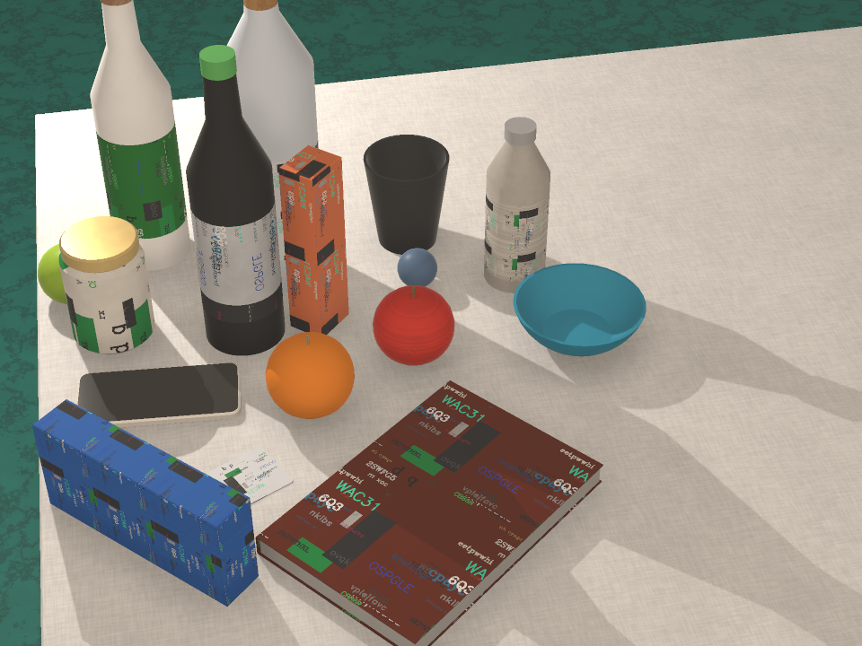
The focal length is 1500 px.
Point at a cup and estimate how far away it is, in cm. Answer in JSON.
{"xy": [407, 201], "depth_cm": 148.9}
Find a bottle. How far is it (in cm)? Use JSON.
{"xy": [516, 208], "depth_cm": 142.9}
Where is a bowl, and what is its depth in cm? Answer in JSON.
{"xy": [579, 308], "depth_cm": 146.7}
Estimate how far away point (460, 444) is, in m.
1.298
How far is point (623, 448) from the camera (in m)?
1.324
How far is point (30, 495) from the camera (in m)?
2.238
